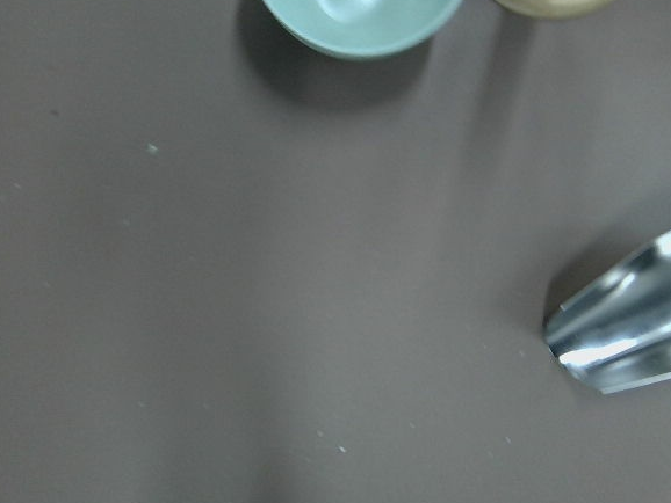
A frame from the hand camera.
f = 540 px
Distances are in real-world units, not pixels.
1. The point at [659, 55] from the point at [351, 383], distance? Roughly is fine.
32 cm.
2. Compute the depth of the point at [130, 377] in camera coordinates. Roughly is fine.
37 cm.
3. Where along the depth axis is the point at [254, 465], counting from the camera? Roughly is fine.
37 cm.
4. What is the direct line distance between the point at [585, 414] and the point at [254, 465]? Roughly is fine.
24 cm.
5. Is the point at [308, 169] more than 20 cm from where the picture was taken? Reply YES or NO.
YES.
6. What's the camera depth reading for the point at [585, 414]? Roughly is fine.
39 cm.
